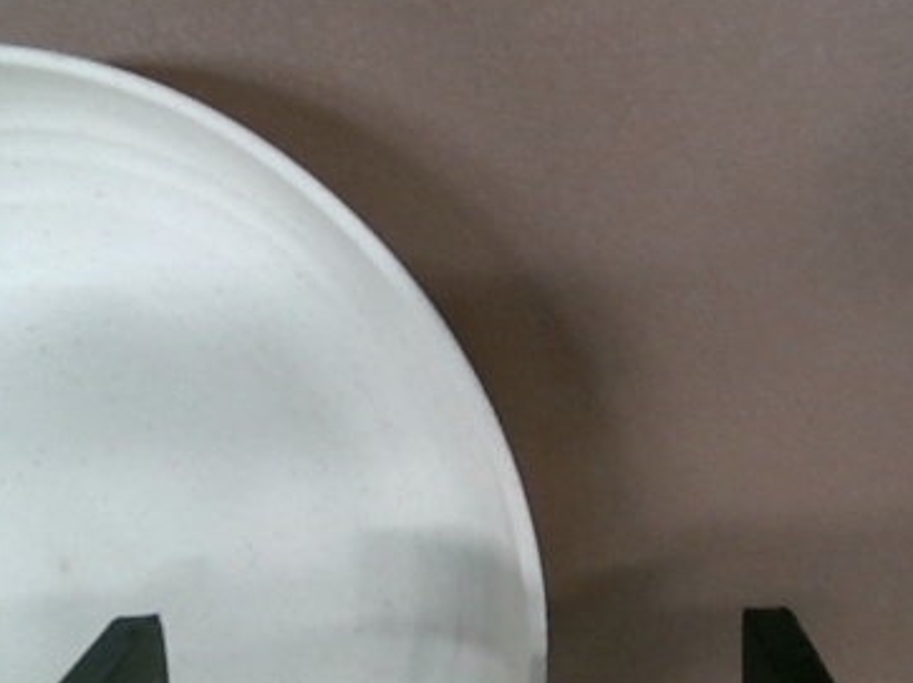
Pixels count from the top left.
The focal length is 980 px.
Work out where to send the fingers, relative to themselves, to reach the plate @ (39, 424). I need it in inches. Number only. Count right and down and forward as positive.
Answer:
[-3.2, -1.1, 1.1]
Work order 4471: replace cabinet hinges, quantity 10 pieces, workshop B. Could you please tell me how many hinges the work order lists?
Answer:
10 pieces
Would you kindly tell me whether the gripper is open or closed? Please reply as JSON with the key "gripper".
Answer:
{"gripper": "open"}
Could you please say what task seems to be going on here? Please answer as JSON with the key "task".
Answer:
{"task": "unclear; the gripper appears to be positioned above a plate and the surface beside it"}
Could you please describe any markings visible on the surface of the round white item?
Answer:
It has a few tiny, faint specks scattered across its surface.
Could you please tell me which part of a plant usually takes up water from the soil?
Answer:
The roots usually take up water from the soil.
